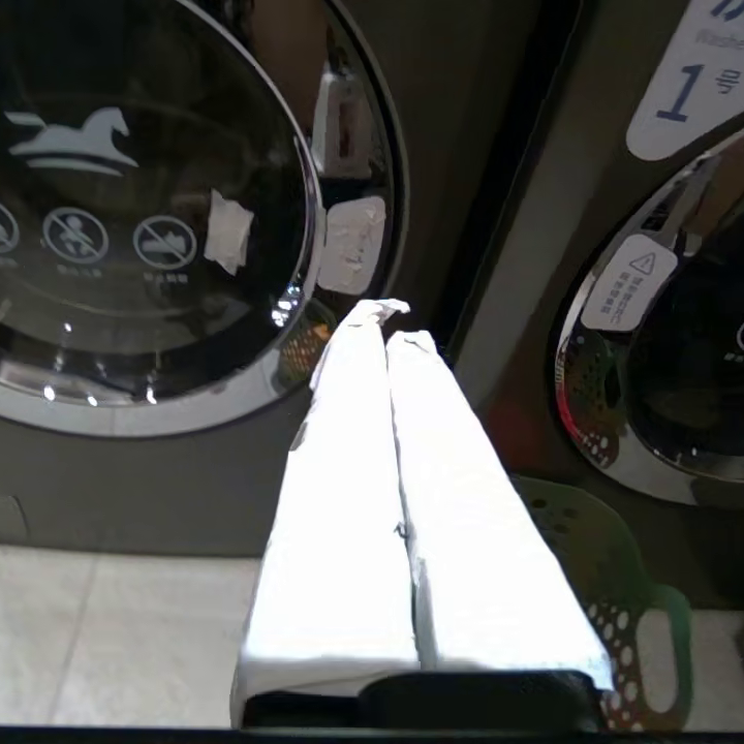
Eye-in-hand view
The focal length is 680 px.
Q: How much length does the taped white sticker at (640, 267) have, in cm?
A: 9.3
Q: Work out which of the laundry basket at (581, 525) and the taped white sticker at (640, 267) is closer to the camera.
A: taped white sticker
